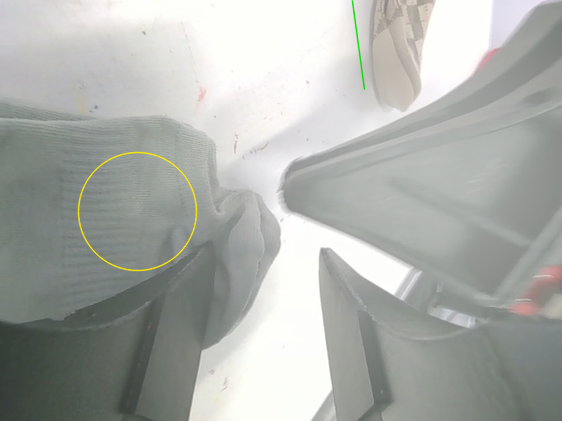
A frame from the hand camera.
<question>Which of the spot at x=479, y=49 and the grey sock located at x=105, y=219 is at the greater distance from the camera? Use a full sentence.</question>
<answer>Measured from the camera, the farther of the spot at x=479, y=49 and the grey sock located at x=105, y=219 is the spot at x=479, y=49.</answer>
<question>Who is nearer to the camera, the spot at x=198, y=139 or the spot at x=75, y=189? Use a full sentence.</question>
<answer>When the spot at x=198, y=139 and the spot at x=75, y=189 are compared by distance to the camera, the closer is the spot at x=75, y=189.</answer>
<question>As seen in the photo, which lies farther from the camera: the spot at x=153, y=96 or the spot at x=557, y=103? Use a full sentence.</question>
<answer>Comparing the spot at x=153, y=96 with the spot at x=557, y=103, the object at greater depth is the spot at x=153, y=96.</answer>
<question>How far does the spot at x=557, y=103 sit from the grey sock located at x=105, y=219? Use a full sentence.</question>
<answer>The actual distance between the grey sock located at x=105, y=219 and the spot at x=557, y=103 is close to 14.0 cm.</answer>
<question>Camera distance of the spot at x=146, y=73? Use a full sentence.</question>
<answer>Looking through the camera, the spot at x=146, y=73 is about 12.3 cm away.</answer>
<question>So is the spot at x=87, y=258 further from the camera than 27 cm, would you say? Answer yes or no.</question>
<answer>No.</answer>
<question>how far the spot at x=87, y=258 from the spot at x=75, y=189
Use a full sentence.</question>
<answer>The direct distance between the spot at x=87, y=258 and the spot at x=75, y=189 works out to 2.3 cm.</answer>
